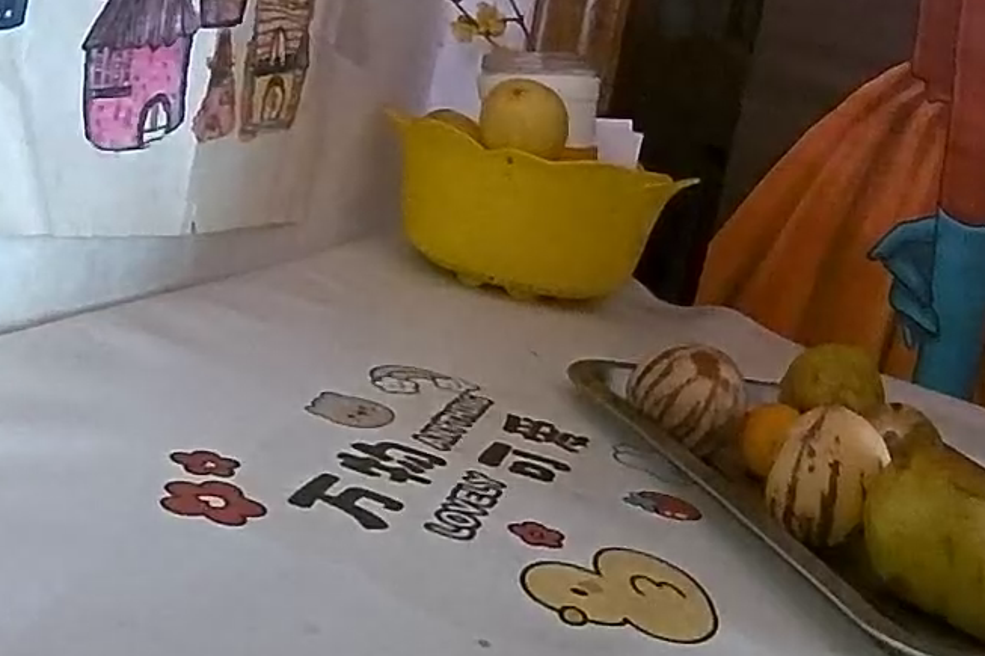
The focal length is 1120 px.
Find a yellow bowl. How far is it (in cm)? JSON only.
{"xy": [543, 228], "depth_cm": 69.2}
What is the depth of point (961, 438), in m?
0.64
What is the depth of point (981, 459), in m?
0.60
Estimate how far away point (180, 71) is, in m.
0.49
